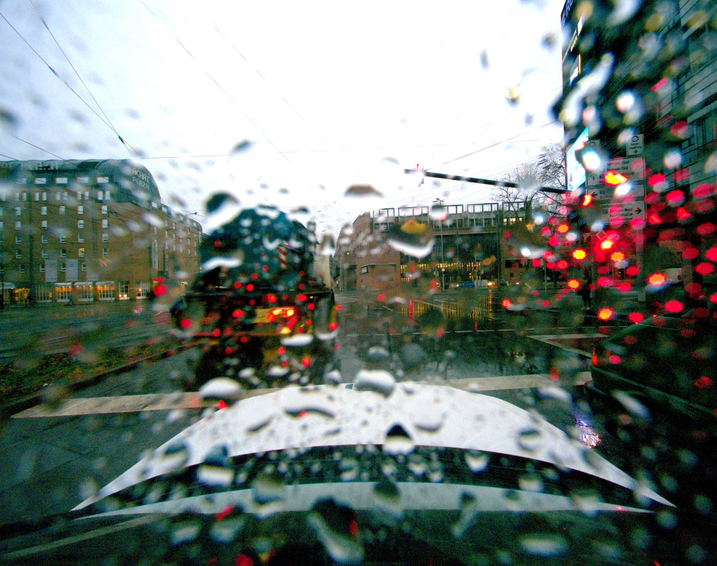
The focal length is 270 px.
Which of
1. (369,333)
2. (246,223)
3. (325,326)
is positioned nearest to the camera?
(246,223)

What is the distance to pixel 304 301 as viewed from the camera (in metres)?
6.44

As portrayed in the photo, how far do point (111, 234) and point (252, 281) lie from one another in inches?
2614

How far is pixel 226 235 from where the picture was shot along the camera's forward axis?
238 inches

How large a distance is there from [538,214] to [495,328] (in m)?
8.12

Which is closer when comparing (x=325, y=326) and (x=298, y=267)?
(x=298, y=267)

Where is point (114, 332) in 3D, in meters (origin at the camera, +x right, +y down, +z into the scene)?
(-10.08, 2.06, 10.87)

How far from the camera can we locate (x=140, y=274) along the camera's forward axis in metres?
55.3

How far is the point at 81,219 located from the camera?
5223 cm

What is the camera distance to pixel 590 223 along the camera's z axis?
1209 cm

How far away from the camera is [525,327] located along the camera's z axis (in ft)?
28.6

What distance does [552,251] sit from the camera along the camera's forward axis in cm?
1325

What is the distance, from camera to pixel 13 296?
3.65 metres

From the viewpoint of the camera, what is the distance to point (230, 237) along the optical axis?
6.10 metres

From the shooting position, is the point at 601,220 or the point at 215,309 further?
the point at 601,220

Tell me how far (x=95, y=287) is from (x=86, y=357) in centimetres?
6517

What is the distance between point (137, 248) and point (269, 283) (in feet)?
215

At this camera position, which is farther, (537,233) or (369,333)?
(537,233)

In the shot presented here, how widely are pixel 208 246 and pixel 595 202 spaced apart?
15413mm

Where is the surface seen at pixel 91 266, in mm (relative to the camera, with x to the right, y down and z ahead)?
(-48891, -2662, 48241)

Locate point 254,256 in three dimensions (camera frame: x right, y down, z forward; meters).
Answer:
(-2.50, -0.57, 6.14)

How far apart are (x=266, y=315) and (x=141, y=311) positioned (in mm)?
2257

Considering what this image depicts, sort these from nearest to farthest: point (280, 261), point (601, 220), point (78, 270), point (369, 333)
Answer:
point (280, 261) < point (369, 333) < point (601, 220) < point (78, 270)
